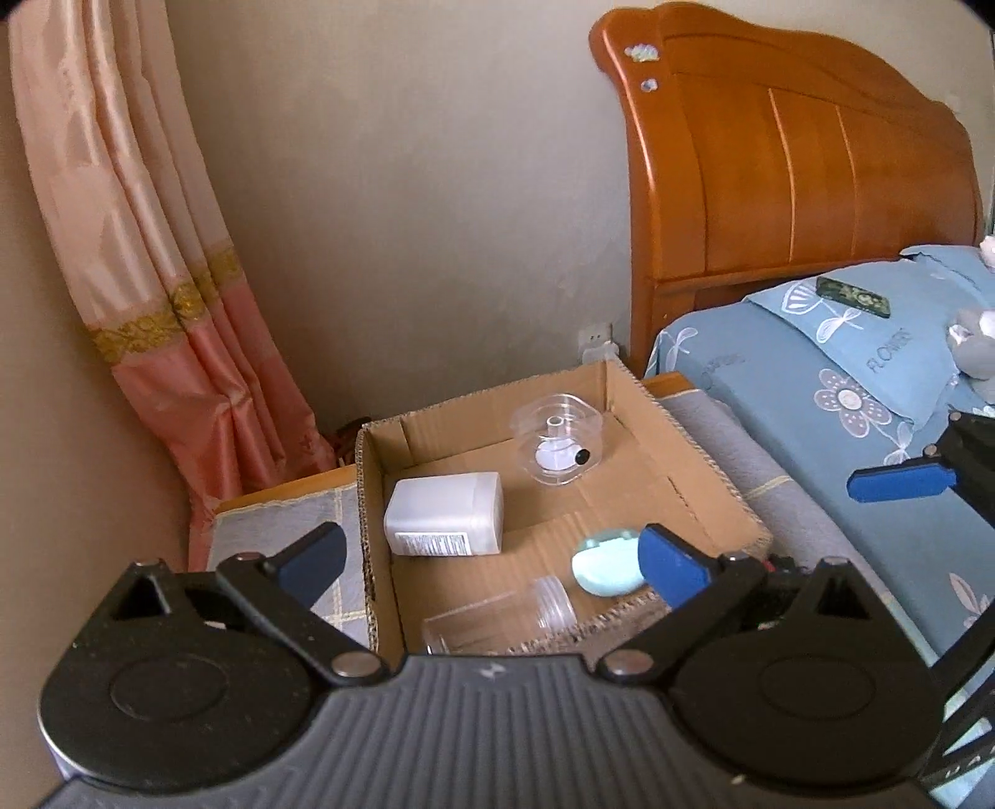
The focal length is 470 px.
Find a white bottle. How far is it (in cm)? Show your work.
Position in the image: (447, 515)
Endpoints: (443, 475), (443, 555)
Apparent span = 555 − 475 = 80 px
Real span ≈ 6.2 cm
Distance from the camera = focal length × real span ÷ apparent span = 470 × 6.2 ÷ 80 = 36.4 cm
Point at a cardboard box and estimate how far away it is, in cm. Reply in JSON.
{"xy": [651, 476], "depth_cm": 39.2}
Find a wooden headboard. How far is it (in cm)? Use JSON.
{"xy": [782, 155], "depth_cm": 70.8}
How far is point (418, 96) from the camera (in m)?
0.673
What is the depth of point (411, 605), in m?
0.320
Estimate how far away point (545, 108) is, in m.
0.731
